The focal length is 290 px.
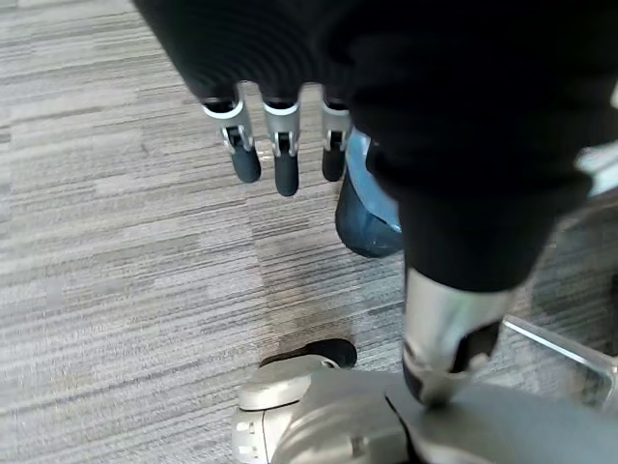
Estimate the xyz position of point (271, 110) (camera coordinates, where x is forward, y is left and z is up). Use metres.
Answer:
(0.120, 0.019, 0.053)

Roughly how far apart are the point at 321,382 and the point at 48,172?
0.788 m

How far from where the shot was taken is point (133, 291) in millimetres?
567

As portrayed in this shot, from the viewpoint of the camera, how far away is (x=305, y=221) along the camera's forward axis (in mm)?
641

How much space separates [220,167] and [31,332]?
46.7 cm

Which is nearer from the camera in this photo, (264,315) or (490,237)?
(490,237)

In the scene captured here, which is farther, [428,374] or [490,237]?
[428,374]

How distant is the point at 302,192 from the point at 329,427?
0.608m

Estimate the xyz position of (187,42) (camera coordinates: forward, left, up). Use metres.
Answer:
(0.063, 0.028, 0.043)

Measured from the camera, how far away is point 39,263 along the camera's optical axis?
1.845 feet

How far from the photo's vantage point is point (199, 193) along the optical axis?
0.634 metres

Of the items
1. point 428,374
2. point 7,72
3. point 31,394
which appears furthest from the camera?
point 7,72

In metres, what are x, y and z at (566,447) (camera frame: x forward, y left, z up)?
(0.070, -0.060, -0.050)

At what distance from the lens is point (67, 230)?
584 millimetres

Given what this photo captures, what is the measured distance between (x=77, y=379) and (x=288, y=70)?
679 mm

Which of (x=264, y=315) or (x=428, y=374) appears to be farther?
(x=264, y=315)

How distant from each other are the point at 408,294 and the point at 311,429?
0.043m

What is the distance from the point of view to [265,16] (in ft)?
0.178

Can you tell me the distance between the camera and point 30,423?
49.3cm

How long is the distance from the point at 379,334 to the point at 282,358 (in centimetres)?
20.0

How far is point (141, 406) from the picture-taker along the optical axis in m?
0.519

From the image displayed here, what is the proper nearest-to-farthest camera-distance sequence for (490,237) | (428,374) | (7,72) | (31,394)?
(490,237) → (428,374) → (31,394) → (7,72)

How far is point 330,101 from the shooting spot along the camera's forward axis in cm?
12.4
